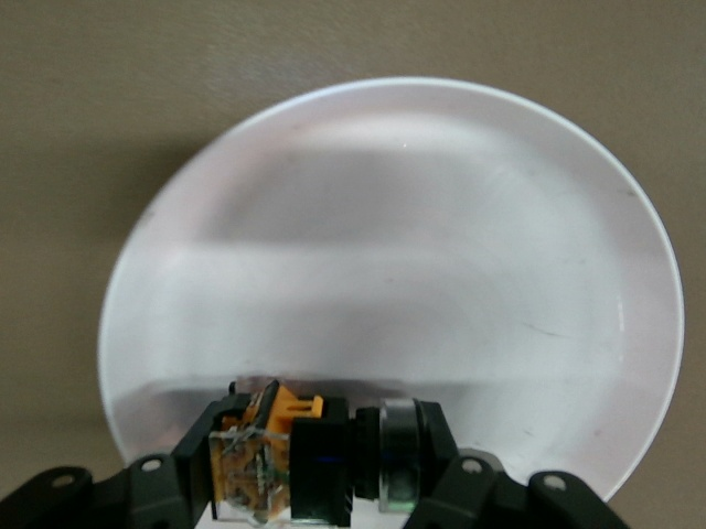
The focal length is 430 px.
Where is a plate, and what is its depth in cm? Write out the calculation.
Position in the image: (430, 239)
Opposite edges: (119, 257), (682, 300)
Size in pixels = sqrt((682 - 119)**2 + (300 - 257)**2) = 565 px
Physical size ~ 16.8 cm
Depth = focal length * physical size / size in pixels = 430 * 16.8 / 565 = 12.8 cm
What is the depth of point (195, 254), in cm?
13.4
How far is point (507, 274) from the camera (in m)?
0.146
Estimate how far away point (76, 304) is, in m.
0.143
